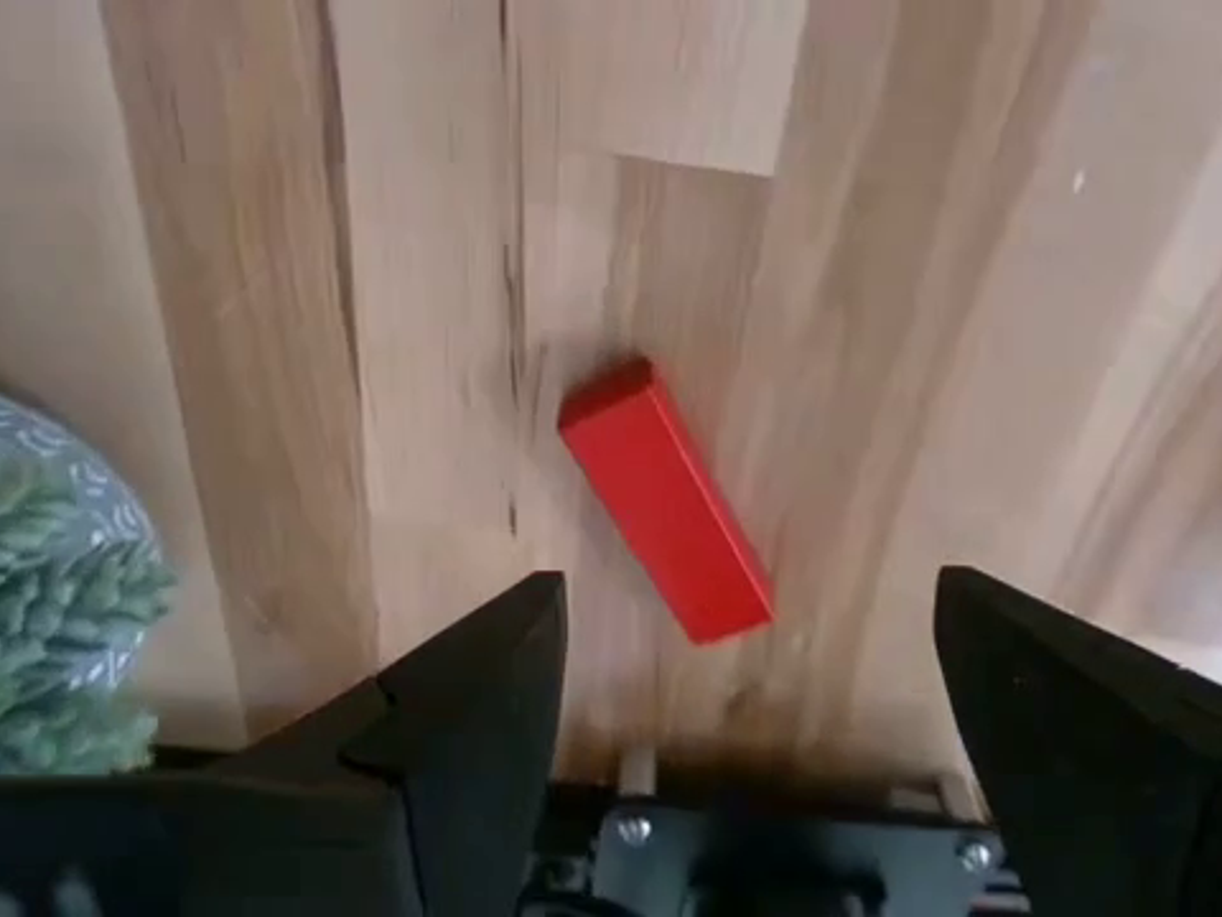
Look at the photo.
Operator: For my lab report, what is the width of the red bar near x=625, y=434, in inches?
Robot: 1.0 in or so.
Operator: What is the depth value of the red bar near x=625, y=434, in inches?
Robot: Depth: 7.5 in.
